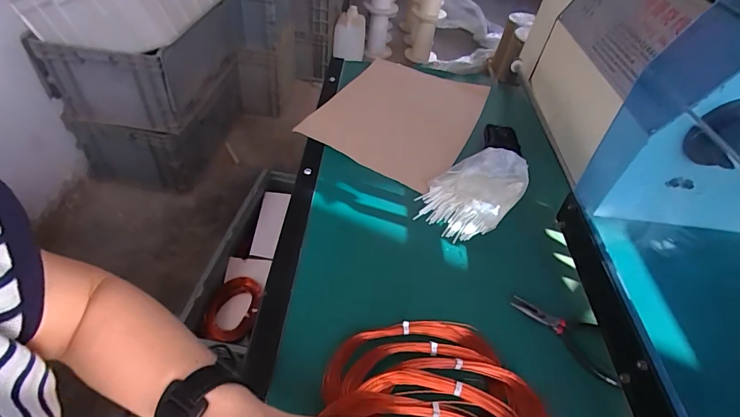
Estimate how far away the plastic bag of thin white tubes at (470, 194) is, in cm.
54.3
